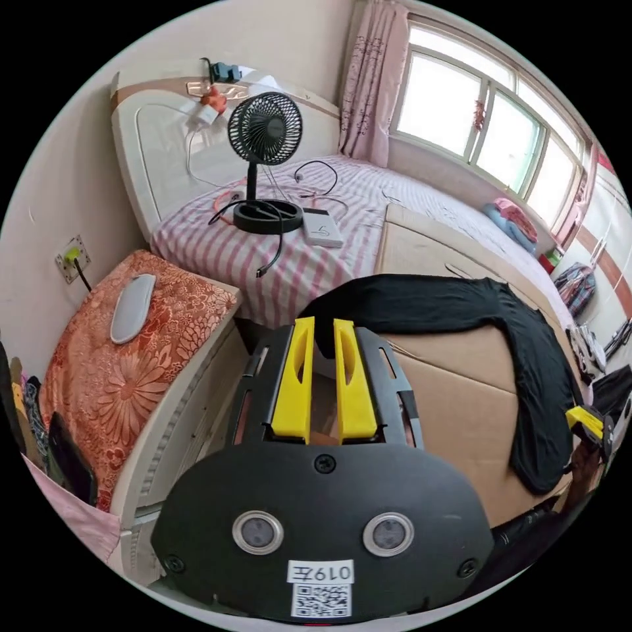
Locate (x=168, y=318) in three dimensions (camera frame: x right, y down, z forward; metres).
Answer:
(-0.300, -0.004, 0.298)

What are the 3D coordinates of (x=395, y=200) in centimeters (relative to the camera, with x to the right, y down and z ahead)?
(46.6, -72.1, 92.7)

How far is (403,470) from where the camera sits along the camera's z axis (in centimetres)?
4.3

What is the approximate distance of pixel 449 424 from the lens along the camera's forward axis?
8.84 inches

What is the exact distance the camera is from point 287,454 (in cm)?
4.9

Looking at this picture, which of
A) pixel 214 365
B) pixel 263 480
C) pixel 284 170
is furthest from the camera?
pixel 284 170

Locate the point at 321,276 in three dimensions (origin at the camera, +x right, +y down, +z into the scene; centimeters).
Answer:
(0.7, -10.0, 41.4)

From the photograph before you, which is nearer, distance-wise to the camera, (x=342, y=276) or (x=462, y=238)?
(x=342, y=276)

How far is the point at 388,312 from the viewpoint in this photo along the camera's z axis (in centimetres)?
33.6

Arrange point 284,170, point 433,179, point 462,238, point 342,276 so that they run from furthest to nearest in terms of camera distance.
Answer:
point 433,179 > point 284,170 > point 462,238 > point 342,276

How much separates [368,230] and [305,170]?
83.0 cm

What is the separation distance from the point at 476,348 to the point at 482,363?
0.117 feet

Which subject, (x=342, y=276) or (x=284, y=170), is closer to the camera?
(x=342, y=276)

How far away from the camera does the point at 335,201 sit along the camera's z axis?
70.7cm

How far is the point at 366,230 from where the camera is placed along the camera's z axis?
575 millimetres

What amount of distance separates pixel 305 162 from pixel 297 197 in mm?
788

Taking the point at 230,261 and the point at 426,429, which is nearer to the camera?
the point at 426,429

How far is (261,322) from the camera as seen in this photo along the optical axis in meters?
0.509

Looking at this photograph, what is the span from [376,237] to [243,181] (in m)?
0.614

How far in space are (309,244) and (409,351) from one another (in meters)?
0.343

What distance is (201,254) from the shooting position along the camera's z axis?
423 millimetres

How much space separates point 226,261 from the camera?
418 mm

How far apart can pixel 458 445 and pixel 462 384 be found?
0.111m
